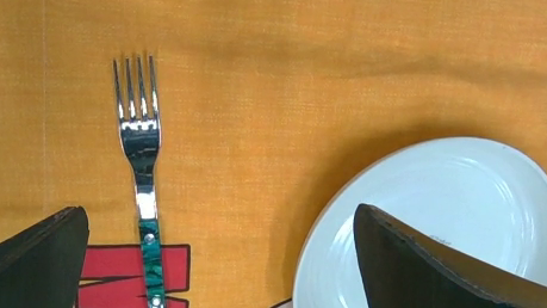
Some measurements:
Which side, left or right, should the arm veer to deliberately nudge the fork seen at (143, 193)?
A: right
B: left
B
Should an alarm that triggers when the fork seen at (143, 193) is right of the gripper in the camera view stay silent?
A: yes
B: no
A
